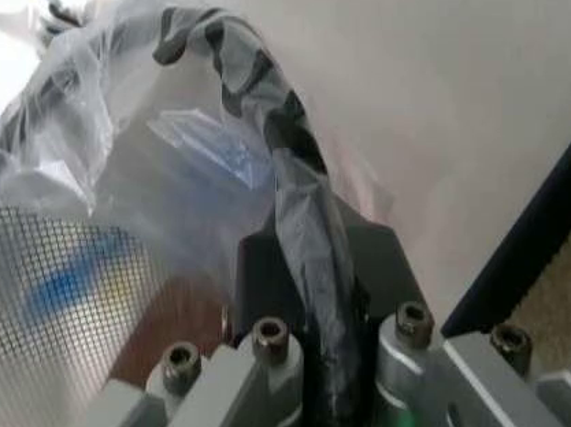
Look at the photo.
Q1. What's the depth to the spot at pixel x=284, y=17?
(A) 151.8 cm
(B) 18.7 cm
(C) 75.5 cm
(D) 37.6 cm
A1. (D)

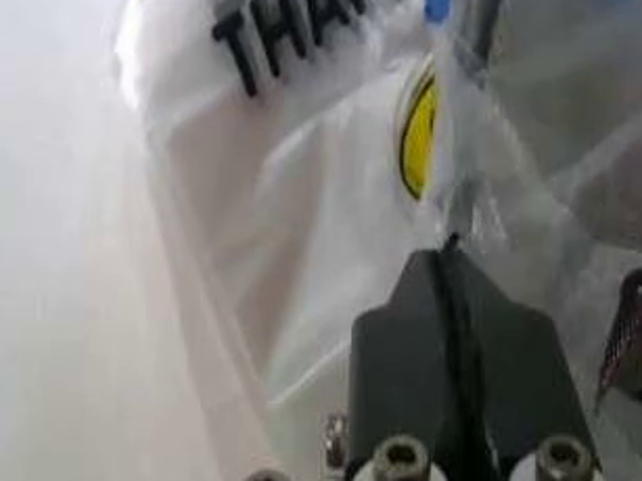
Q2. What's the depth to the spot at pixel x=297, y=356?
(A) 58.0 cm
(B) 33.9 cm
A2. (B)

